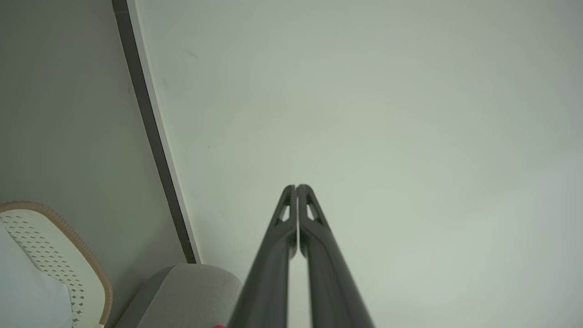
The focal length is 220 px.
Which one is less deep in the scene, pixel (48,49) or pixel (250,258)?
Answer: pixel (48,49)
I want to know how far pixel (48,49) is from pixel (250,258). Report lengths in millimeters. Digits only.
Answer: 783
